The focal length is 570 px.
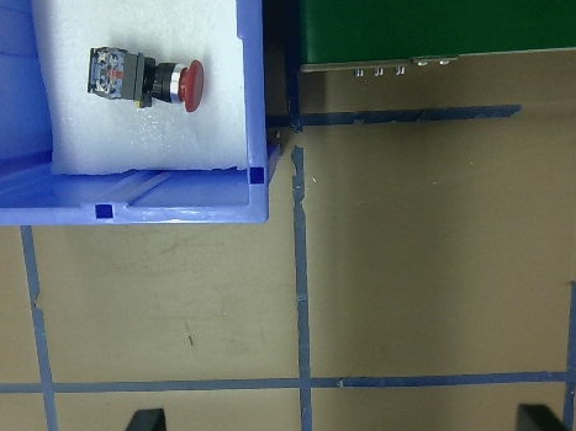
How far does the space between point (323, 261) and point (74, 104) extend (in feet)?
0.788

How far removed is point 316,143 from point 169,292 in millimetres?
183

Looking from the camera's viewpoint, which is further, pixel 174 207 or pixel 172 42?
pixel 172 42

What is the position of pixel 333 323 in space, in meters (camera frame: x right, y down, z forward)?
(0.040, 0.095, 0.503)

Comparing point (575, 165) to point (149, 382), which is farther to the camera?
point (149, 382)

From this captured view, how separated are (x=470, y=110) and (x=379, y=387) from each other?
0.256m

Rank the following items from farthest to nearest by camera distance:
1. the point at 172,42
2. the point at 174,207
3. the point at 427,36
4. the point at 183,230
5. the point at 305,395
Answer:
the point at 305,395 → the point at 183,230 → the point at 172,42 → the point at 427,36 → the point at 174,207

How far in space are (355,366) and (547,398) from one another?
0.177 m

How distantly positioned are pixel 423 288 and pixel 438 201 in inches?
3.07

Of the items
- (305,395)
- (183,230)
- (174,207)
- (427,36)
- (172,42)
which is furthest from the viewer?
(305,395)

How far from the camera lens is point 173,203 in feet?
1.216

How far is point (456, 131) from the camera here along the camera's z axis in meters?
0.459

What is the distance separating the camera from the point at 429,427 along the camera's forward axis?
52.6 cm

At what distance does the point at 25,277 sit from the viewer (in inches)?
19.75

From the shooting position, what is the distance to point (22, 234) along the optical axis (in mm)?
492

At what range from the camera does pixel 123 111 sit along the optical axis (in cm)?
45.4

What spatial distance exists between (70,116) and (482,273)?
36.5cm

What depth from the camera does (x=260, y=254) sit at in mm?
489

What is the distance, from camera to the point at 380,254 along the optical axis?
486 millimetres

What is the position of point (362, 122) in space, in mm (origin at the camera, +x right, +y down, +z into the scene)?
(60, -75, 459)

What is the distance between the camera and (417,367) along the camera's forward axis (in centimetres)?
51.1

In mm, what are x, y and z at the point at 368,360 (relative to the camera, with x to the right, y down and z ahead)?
(72, 130, 511)

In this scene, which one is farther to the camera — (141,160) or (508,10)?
(141,160)
